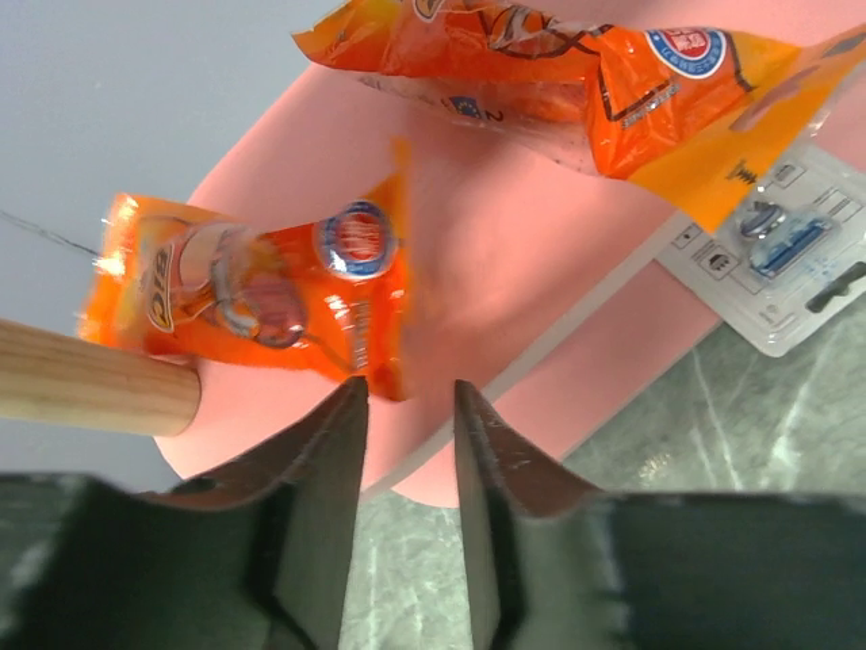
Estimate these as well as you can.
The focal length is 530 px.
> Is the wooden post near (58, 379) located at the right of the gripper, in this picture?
No.
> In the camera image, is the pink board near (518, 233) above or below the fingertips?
Above.
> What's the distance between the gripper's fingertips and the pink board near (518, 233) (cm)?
6.6 cm.
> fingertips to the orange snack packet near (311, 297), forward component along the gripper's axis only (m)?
0.028 m.
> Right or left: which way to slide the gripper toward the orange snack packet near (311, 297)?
Left.
